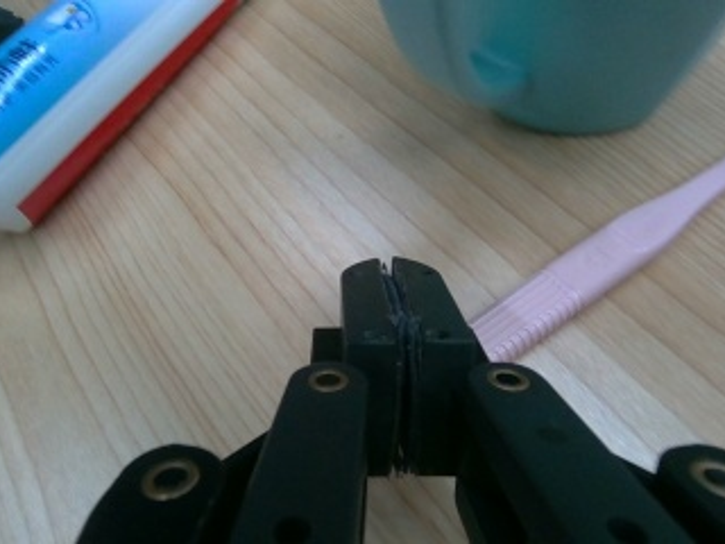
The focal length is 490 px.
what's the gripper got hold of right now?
Nothing, as far as I can see.
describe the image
A black gripper points over a light wood-grain surface with a blue, white and red tube, a teal cup and a pink handle that looks like a toothbrush's.
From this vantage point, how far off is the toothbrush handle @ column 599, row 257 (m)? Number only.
0.121
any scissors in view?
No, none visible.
